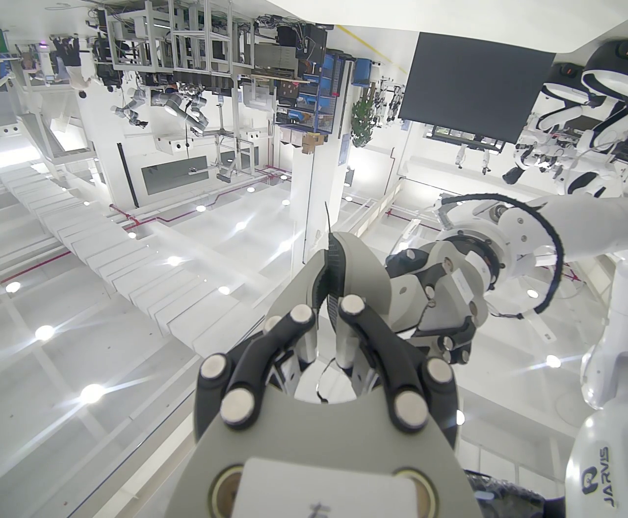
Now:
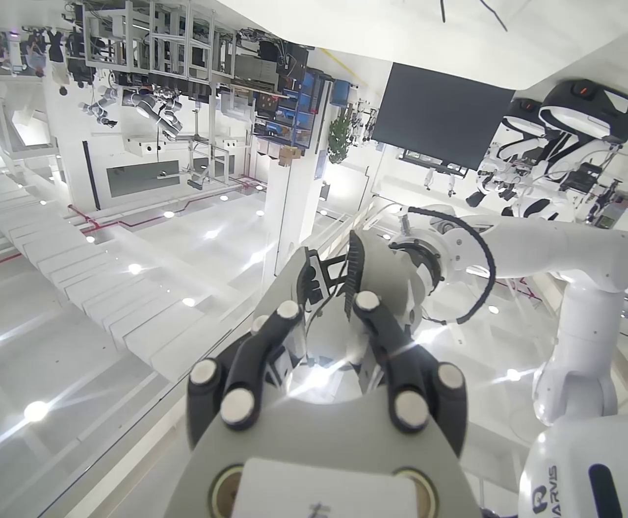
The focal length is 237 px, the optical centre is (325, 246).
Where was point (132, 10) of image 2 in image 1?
[152, 9]
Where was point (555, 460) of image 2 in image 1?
[606, 442]
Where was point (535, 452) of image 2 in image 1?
[582, 436]
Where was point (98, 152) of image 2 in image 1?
[132, 152]
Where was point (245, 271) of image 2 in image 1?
[274, 259]
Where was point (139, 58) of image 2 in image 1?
[162, 57]
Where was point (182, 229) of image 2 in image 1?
[214, 222]
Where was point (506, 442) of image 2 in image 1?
[546, 430]
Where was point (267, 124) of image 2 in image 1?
[288, 112]
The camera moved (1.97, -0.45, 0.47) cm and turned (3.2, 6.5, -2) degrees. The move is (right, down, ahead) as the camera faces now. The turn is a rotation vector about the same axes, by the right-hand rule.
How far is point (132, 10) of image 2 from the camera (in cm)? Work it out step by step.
Same point in image 1: (152, 9)
Lens distortion: too large to triangulate
Depth ≈ 240.0 cm
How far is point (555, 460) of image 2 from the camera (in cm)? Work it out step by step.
Same point in image 1: (606, 442)
Lens distortion: too large to triangulate
Depth ≈ 27.6 cm
